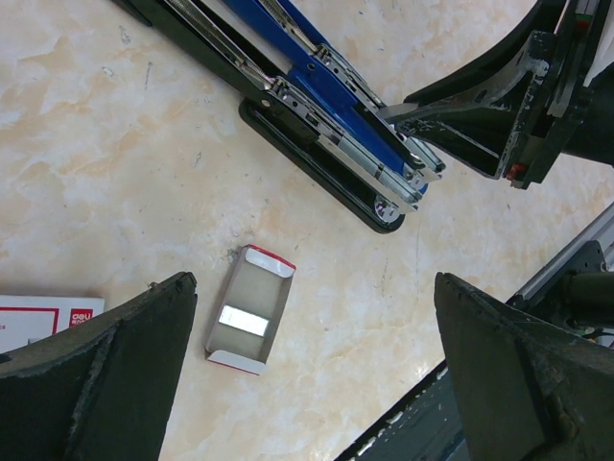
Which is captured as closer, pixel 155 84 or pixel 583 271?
pixel 155 84

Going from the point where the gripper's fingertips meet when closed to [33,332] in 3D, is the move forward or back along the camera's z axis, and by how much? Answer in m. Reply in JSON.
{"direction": "forward", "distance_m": 0.048}

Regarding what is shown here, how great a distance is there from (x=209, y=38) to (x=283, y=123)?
6.8cm

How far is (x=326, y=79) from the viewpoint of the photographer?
11.40 inches

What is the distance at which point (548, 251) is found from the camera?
1.554 feet

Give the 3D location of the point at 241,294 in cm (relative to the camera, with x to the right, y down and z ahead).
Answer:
(-4.2, 4.1, 26.6)

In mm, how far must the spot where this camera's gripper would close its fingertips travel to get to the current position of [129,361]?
70

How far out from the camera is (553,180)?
493 mm

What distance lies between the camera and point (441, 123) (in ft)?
0.87

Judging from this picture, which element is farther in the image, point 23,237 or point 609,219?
point 609,219

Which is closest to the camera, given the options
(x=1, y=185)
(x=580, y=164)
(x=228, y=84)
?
(x=1, y=185)

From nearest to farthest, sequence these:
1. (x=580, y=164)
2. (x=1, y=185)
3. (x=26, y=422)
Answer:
1. (x=26, y=422)
2. (x=1, y=185)
3. (x=580, y=164)

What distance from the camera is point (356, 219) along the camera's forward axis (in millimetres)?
324

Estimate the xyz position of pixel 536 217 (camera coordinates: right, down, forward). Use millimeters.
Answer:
(263, -15, 466)

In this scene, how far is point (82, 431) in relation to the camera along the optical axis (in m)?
0.08

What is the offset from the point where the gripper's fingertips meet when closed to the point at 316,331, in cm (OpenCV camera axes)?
(0.4, 5.3, 14.6)

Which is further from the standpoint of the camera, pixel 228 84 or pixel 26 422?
pixel 228 84

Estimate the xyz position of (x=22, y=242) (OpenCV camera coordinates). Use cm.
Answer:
(-14.2, 0.6, 20.7)

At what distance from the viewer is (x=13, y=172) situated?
20.8cm

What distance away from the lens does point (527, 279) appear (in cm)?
44.6

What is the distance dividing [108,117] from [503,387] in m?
0.23

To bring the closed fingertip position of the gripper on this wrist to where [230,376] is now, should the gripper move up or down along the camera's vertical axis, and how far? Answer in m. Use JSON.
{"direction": "down", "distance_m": 0.072}

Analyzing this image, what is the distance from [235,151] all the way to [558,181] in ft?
1.39

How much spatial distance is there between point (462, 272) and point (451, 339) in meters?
0.28

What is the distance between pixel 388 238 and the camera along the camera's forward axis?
340 millimetres

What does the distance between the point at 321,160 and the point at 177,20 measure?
126 millimetres

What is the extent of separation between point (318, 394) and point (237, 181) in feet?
0.52
